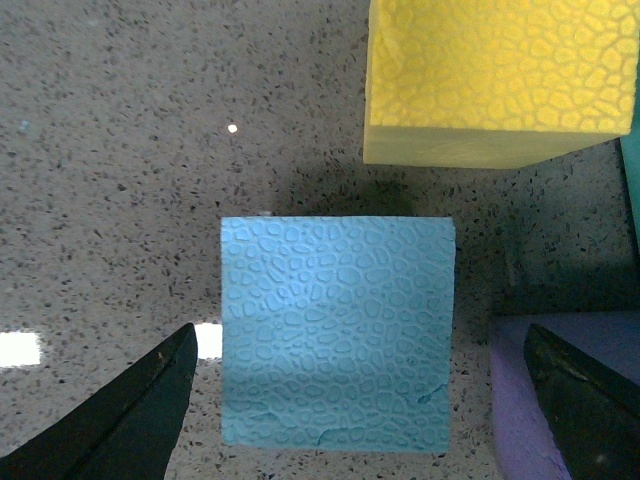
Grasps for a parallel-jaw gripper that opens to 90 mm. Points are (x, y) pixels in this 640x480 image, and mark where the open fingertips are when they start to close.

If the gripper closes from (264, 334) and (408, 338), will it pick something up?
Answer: No

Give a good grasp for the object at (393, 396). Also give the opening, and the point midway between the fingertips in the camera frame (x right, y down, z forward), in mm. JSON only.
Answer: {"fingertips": [[214, 306], [463, 311]], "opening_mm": 77, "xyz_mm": [5, 20, 123]}

